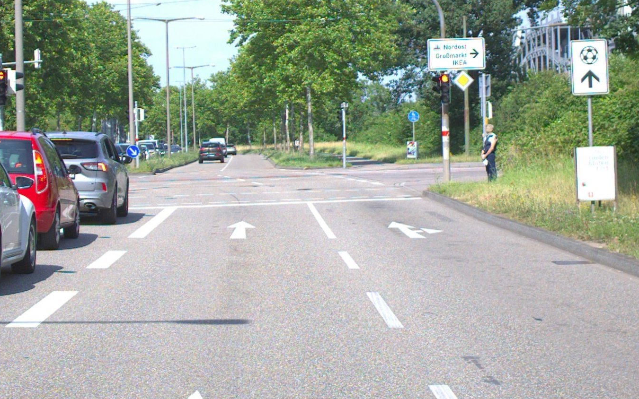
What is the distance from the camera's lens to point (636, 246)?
66.0 ft

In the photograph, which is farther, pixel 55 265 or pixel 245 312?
pixel 55 265

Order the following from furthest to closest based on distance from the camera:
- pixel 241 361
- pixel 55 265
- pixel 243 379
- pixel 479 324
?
pixel 55 265
pixel 479 324
pixel 241 361
pixel 243 379

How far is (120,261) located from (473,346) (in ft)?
28.1

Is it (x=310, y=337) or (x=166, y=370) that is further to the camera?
(x=310, y=337)

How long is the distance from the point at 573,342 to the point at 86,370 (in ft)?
12.4

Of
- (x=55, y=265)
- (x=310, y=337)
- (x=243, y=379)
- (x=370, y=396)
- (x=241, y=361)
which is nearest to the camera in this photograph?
(x=370, y=396)

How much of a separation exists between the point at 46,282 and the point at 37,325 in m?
3.99

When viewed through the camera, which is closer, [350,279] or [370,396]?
[370,396]

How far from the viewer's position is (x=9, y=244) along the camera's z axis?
52.0 ft

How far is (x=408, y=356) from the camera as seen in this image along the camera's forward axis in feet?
37.4

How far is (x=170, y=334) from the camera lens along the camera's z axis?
1253cm

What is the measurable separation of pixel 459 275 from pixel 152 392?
8.88m

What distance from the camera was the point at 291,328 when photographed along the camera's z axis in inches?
513

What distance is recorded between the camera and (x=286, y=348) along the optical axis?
1190cm

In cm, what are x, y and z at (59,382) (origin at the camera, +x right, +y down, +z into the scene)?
(-163, 114, 1017)

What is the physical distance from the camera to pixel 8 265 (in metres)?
15.7

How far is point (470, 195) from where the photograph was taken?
3628cm

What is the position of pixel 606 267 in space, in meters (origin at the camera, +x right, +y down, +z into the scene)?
(3.39, 0.80, 19.31)

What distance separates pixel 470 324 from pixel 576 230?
1046cm

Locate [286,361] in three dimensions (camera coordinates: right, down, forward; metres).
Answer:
(-0.23, 1.10, 11.05)

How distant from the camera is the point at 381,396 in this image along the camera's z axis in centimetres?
970

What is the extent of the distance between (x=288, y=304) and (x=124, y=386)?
16.3ft
